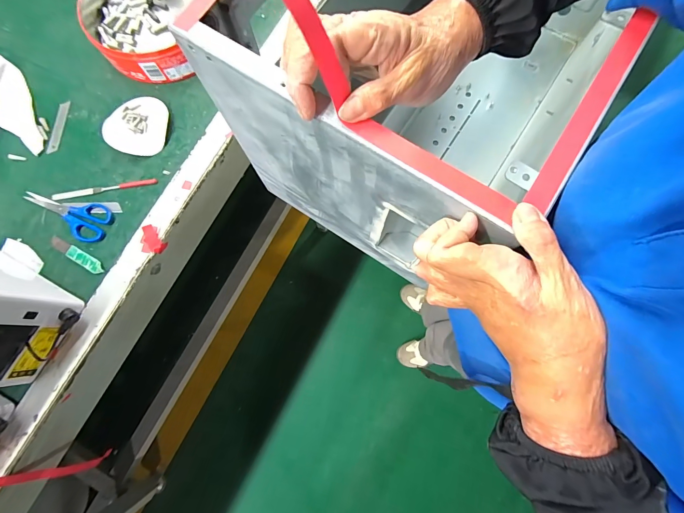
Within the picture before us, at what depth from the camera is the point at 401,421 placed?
1.189 meters

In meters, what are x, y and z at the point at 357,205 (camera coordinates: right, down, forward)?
(0.017, -0.054, 0.352)

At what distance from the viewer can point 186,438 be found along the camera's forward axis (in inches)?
44.08

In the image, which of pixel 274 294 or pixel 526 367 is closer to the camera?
pixel 526 367

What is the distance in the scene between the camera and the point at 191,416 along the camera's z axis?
1.120 metres

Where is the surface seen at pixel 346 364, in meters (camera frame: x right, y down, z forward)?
(0.015, 0.395, 1.208)

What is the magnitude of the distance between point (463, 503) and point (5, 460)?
1.265 m

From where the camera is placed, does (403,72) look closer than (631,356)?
No

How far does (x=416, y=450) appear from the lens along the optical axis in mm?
1176

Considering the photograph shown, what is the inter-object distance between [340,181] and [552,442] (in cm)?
25.6

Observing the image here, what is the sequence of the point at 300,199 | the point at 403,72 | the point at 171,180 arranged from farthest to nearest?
the point at 171,180
the point at 300,199
the point at 403,72

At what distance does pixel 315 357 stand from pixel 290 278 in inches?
11.86

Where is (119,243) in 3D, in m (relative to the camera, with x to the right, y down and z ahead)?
(-0.353, -0.021, 0.526)

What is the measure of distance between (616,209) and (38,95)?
2.743ft

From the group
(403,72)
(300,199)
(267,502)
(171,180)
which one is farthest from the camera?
(267,502)

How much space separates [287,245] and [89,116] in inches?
27.89

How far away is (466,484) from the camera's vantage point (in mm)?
1158

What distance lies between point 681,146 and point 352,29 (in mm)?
187

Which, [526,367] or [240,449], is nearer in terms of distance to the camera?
[526,367]

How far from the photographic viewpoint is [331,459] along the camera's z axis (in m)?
1.152

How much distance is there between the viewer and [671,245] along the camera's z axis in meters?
0.170

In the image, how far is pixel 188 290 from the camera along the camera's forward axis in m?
1.191

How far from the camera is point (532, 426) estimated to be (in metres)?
0.223
